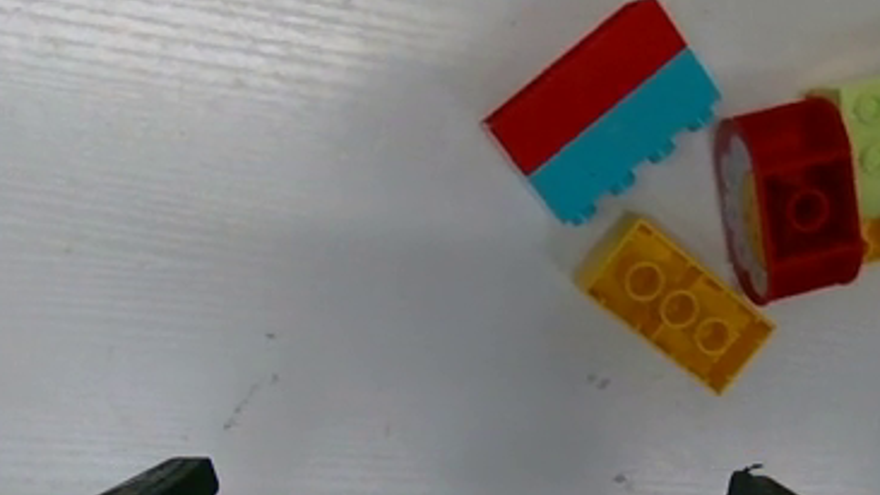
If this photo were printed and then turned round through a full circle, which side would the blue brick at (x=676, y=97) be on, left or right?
right
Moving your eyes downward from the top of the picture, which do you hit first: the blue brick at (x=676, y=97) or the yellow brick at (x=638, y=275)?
the blue brick
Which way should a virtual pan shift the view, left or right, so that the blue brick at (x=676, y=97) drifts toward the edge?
left
